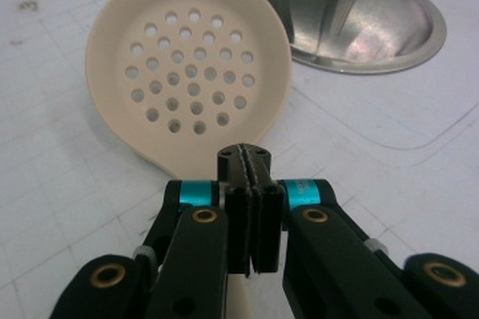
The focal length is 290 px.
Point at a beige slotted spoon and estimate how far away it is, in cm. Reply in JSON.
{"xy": [189, 57], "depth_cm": 15.2}
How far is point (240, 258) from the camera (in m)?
0.075
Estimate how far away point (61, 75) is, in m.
0.193
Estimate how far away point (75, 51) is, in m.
0.208
